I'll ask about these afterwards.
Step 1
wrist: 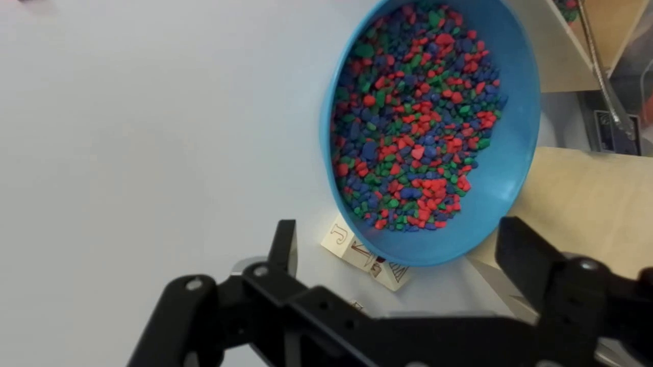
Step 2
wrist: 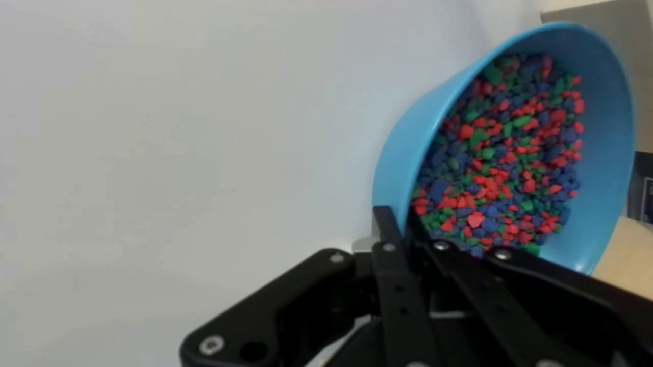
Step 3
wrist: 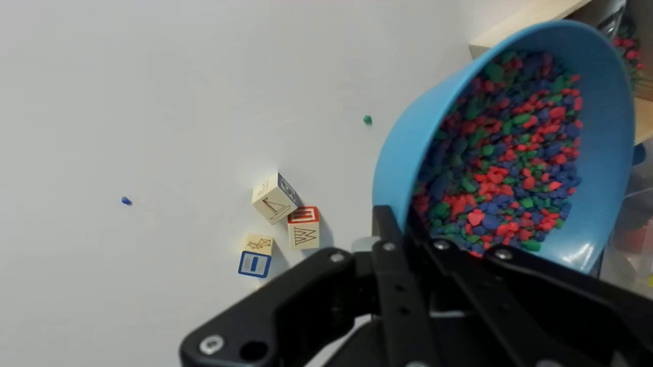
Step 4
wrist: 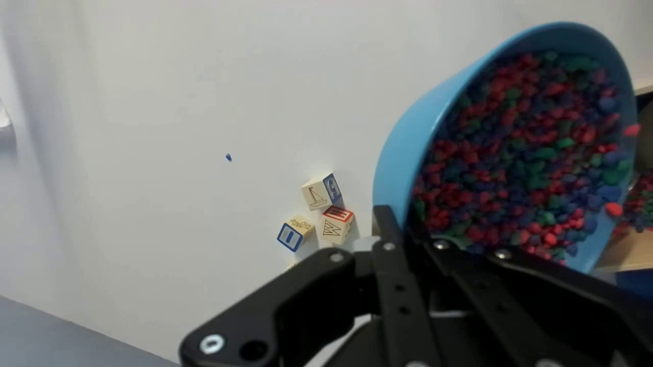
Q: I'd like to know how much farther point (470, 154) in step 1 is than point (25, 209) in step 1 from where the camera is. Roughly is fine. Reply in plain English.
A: 96 mm behind.
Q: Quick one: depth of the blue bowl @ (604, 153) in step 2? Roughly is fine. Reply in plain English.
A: Close to 220 mm.
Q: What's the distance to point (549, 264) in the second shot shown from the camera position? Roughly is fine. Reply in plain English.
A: Estimated at 115 mm.
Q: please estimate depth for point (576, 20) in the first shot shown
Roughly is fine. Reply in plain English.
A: Approximately 315 mm.
